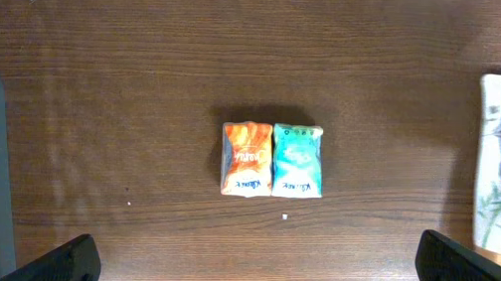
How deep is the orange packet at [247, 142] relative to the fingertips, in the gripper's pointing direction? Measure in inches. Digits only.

8.7

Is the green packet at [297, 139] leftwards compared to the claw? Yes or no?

no

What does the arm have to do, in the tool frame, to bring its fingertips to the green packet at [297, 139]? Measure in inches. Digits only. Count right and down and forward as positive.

1.5, 2.9, 8.7

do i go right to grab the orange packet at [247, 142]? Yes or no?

no

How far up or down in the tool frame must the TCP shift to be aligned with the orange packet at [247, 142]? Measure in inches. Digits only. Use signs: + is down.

3.0

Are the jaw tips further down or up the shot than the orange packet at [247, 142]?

down

